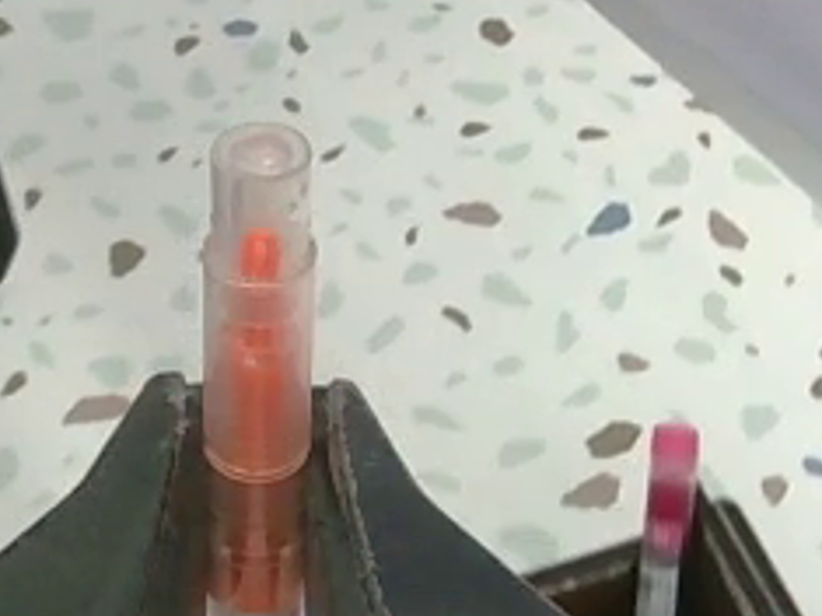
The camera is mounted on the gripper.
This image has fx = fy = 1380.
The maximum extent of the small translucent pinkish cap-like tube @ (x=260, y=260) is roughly 3.3 cm.
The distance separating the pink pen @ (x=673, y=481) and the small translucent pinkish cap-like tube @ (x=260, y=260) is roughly 18.7 cm.
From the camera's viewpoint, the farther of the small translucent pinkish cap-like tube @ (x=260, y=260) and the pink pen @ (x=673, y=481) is the pink pen.
